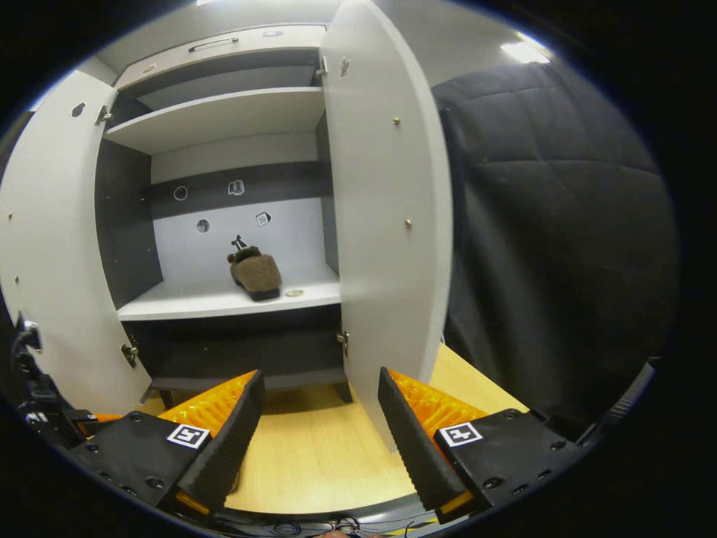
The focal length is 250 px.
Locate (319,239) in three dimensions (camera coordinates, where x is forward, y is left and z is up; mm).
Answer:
(663, 110, 95)

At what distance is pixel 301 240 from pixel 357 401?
50.0cm

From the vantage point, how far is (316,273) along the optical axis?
56.0 centimetres

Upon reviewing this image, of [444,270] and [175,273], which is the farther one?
[175,273]

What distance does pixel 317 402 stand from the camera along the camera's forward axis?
473 mm

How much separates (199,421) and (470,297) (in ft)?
3.573

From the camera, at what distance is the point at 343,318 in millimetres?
409

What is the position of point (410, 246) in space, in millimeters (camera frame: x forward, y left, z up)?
(178, -40, 19)

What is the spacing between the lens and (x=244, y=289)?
44.5cm

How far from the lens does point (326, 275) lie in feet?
1.795

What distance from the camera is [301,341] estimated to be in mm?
567

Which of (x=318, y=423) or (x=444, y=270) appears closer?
(x=444, y=270)

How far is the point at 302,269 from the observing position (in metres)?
0.629

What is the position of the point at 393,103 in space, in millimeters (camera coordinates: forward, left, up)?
(147, -35, 150)

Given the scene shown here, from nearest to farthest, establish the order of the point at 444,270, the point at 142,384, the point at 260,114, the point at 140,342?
the point at 444,270, the point at 142,384, the point at 140,342, the point at 260,114

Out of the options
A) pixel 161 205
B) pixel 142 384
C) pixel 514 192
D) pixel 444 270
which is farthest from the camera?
pixel 514 192

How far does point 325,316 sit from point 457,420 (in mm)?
617

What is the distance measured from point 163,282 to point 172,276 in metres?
0.040

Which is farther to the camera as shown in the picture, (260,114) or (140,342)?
(260,114)

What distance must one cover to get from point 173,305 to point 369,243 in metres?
0.380

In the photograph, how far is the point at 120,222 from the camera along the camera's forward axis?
314mm

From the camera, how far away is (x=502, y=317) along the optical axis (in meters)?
0.828

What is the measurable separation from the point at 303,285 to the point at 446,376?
49.1cm
